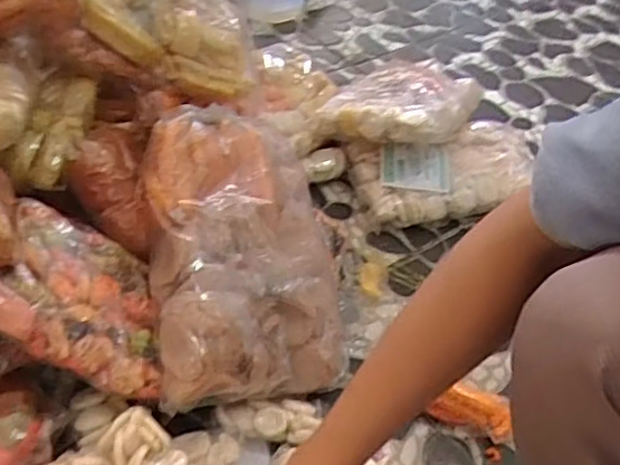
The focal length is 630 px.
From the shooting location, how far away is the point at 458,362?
0.373m

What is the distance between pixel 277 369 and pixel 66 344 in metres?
0.191

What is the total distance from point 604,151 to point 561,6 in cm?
105.6

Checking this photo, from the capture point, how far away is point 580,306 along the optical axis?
0.293 metres

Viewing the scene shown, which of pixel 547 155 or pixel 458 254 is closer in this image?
pixel 547 155

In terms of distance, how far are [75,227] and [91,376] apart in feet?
0.461

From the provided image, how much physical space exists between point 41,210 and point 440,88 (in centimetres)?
54.9

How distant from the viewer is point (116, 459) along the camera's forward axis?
49.7 centimetres

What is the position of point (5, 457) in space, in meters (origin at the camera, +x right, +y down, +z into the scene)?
(-0.255, 0.188, 0.512)

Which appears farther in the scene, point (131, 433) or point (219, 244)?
point (219, 244)

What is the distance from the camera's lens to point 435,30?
1.146 metres

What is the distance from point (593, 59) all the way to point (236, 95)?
67.6 cm

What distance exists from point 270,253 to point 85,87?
298 mm

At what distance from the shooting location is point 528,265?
35.5cm

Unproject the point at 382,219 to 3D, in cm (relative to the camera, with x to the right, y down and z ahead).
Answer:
(9.2, -1.6, 80.1)

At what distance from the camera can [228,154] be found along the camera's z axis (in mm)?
651

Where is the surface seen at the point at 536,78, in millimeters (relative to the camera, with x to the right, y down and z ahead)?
(377, -256, 1065)

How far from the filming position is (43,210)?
1.863ft

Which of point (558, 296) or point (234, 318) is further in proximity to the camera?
point (234, 318)

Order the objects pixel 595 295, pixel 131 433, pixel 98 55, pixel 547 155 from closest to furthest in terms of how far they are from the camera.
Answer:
pixel 595 295 < pixel 547 155 < pixel 131 433 < pixel 98 55

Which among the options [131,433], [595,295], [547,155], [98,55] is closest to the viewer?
[595,295]

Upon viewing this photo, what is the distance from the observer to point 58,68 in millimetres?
678

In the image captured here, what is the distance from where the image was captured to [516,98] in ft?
3.344
